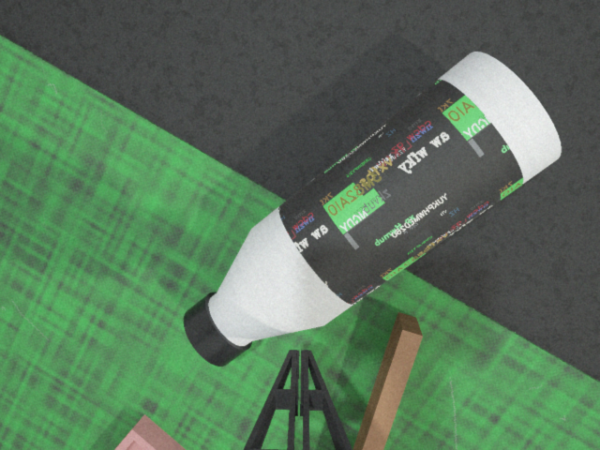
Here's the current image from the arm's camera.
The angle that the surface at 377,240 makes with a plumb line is 76°.
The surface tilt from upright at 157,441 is 0°.
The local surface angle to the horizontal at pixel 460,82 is 50°.
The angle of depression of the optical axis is 78°.
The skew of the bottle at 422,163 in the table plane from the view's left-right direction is 39°.
